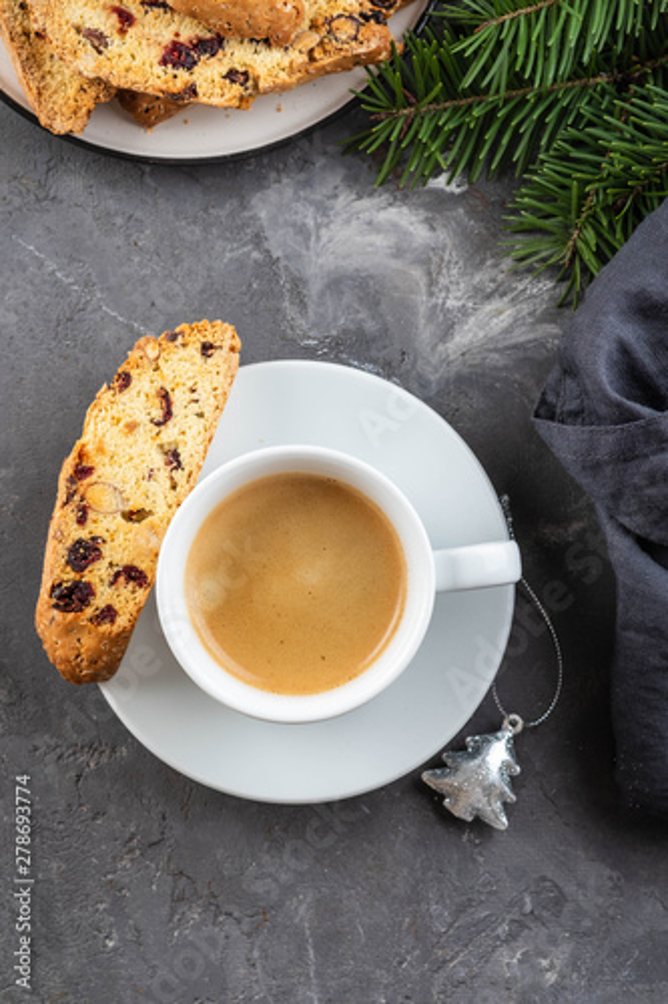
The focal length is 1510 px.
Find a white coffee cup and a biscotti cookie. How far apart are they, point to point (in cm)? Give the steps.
White coffee cup: pixel (418, 583), depth: about 43.1 cm
Biscotti cookie: pixel (129, 490), depth: about 44.1 cm
Offset in the image plane: about 8.8 cm
Depth offset = 44.1 - 43.1 = 1.0 cm
Total distance = sqrt(offset in the image plane^2 + depth offset^2) = sqrt(8.8^2 + 1.0^2) = 8.9 cm
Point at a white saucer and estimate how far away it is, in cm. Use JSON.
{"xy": [430, 671], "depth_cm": 44.7}
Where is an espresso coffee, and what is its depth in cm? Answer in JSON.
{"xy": [295, 583], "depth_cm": 44.1}
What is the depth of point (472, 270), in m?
0.488
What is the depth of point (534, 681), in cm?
48.3
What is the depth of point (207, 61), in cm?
45.5
